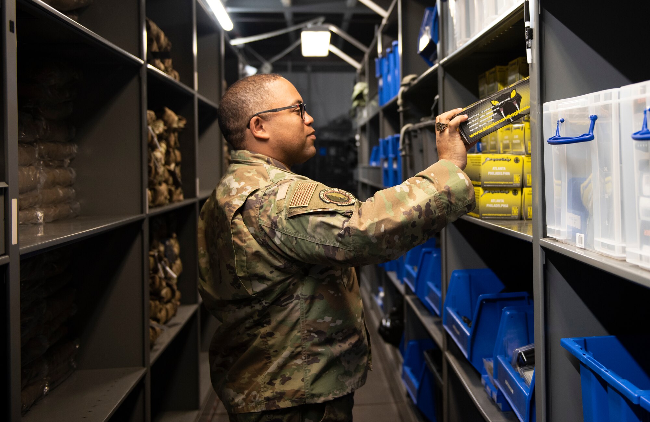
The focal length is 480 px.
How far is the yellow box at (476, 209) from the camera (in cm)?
171.4
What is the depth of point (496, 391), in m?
1.61
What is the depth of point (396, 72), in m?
3.40
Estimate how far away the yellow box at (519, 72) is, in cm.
164.4
